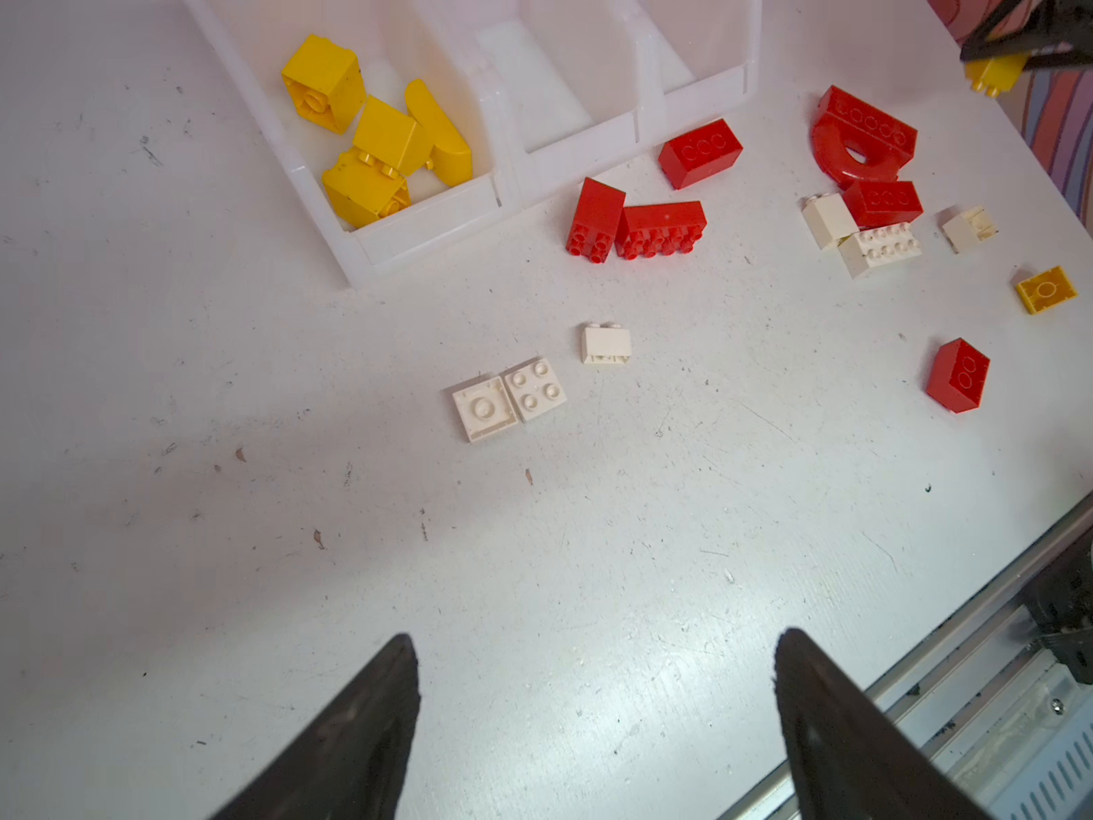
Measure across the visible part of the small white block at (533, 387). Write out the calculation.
Real span: about 3.3 cm
Edges: (522, 365), (546, 411)
Apparent span = sqrt((546 - 522)^2 + (411 - 365)^2) = 52 px
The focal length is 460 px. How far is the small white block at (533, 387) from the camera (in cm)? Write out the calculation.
Depth = focal length * real span / apparent span = 460 * 3.3 / 52 = 29.2 cm
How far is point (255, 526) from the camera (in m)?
0.256
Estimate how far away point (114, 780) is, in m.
0.216
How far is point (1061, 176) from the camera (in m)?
0.559
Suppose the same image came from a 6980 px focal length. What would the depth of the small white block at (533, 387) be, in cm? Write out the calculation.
Depth = focal length * real span / apparent span = 6980 * 3.3 / 52 = 443.0 cm
